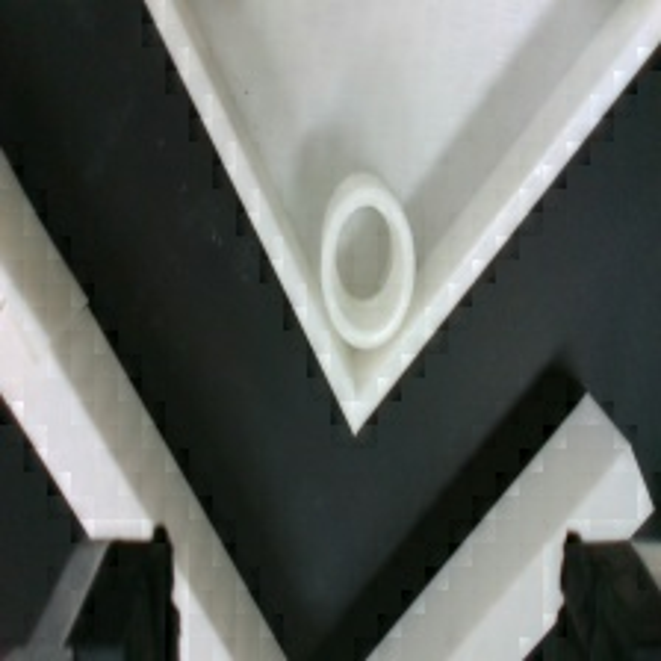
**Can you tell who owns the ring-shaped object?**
No, I can't tell from the photo.

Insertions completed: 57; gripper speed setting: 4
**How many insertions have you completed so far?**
57 insertions.

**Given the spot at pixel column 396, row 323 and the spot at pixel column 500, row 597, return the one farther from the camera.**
The spot at pixel column 500, row 597 sits farther back.

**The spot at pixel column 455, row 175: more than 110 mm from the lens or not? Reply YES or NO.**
YES

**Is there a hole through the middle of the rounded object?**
Yes, there is.

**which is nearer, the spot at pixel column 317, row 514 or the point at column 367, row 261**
The point at column 367, row 261 is nearer the lens.

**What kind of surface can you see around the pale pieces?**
A plain black surface.

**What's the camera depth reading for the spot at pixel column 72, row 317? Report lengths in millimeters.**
Somewhere near 170 mm.

